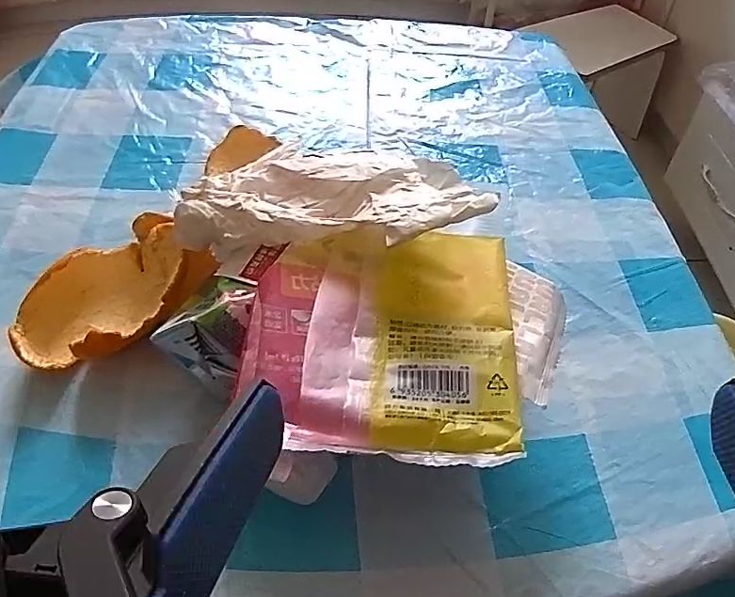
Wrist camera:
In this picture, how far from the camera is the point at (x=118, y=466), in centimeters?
Depth: 24 cm.

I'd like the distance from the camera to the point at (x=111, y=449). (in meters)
About 0.25 m.

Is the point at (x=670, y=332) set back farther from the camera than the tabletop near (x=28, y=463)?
Yes

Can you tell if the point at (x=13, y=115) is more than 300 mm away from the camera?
Yes

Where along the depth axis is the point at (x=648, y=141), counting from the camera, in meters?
The depth is 1.12 m.

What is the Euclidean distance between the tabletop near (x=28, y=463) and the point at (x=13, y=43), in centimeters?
Just about 149 cm.

